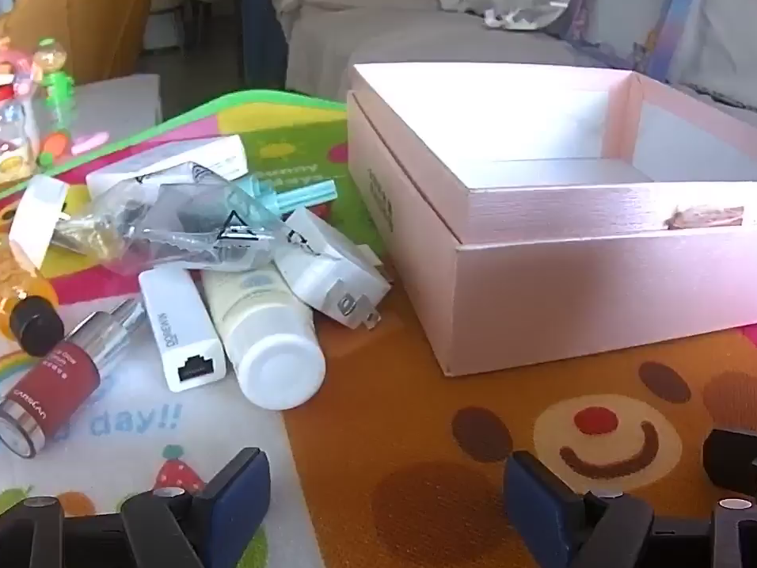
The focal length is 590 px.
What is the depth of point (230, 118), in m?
0.44
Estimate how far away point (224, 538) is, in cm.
10.5
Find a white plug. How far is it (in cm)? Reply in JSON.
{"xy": [331, 269], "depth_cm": 20.6}
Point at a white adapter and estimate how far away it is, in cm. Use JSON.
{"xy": [180, 329], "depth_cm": 19.9}
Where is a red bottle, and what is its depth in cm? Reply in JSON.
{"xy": [54, 384], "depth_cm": 17.2}
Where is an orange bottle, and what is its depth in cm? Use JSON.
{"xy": [6, 277], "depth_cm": 21.1}
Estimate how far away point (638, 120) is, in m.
0.36
